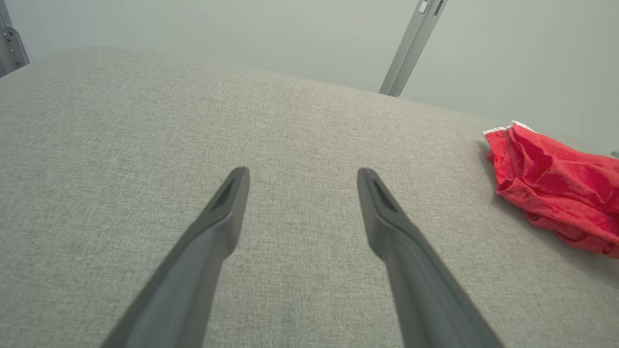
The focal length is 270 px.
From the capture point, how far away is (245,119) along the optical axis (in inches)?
10.92

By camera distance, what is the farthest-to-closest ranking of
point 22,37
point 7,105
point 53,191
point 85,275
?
point 22,37, point 7,105, point 53,191, point 85,275

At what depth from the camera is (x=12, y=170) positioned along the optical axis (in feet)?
0.57

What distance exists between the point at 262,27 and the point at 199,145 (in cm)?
51.3

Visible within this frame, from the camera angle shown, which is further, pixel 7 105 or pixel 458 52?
pixel 458 52

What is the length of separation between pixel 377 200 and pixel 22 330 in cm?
18.2

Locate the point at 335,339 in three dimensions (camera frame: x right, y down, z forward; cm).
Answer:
(1.5, 9.6, 15.8)

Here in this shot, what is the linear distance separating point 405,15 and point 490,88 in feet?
1.22

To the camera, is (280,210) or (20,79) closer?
(280,210)

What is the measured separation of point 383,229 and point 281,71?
2.282ft

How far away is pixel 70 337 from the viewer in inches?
4.92

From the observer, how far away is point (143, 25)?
59.2cm

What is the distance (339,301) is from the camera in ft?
0.56

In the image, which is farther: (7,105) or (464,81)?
(464,81)

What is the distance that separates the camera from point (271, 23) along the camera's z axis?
2.038ft

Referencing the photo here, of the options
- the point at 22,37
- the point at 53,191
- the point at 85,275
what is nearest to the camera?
the point at 85,275

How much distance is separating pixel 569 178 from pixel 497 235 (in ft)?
0.30

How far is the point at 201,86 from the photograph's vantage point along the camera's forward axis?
312mm

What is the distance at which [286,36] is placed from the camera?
645mm

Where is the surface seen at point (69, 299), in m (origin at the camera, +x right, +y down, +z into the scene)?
(-0.129, 0.068, 0.134)

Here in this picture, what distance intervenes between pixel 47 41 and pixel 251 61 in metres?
0.51

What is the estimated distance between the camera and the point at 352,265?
19.0 cm

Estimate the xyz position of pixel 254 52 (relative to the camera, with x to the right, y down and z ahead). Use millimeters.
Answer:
(-140, -313, 664)
